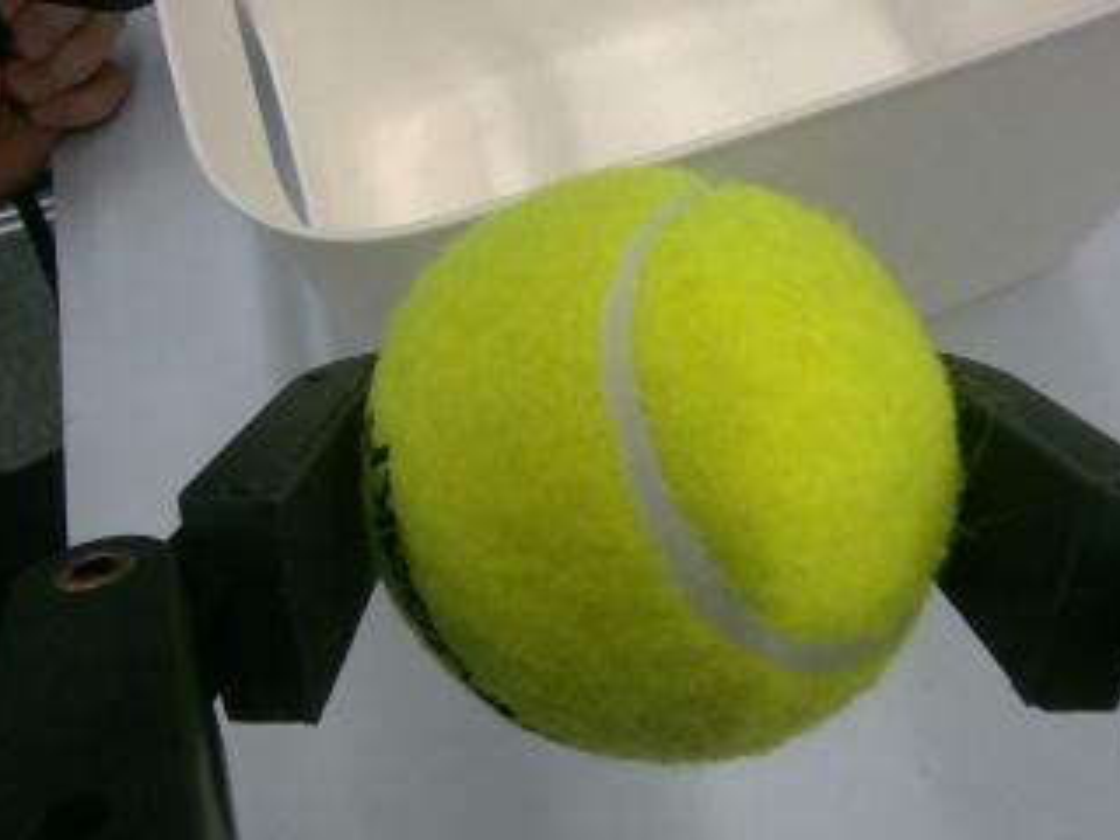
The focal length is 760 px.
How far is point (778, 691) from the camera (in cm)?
6.9
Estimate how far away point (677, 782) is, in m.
0.223
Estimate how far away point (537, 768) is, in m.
0.227
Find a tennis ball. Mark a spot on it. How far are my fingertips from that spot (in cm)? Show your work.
Where the fingertips would meet: pixel (649, 478), depth ~ 11.2 cm
Tennis ball: pixel (659, 481), depth ~ 6.5 cm
Forward = object depth - fingertip depth = 6.5 - 11.2 = -4.7 cm
Right of the fingertips ~ -0.3 cm
Down from the fingertips ~ -0.3 cm
Straight-line distance = sqrt(forward**2 + right**2 + down**2) = sqrt((-4.7)**2 + (-0.3)**2 + (-0.3)**2) = 4.7 cm
